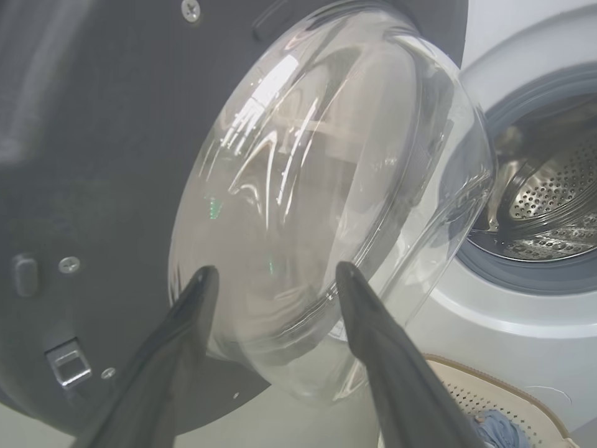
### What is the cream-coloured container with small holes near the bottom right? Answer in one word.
Basket

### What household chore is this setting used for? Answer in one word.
Laundry

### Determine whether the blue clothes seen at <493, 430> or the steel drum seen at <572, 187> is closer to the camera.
The blue clothes

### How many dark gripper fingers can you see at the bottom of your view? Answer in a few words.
Two fingers

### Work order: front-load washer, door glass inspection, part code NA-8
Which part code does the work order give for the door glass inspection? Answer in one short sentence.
The part code is NA-8.

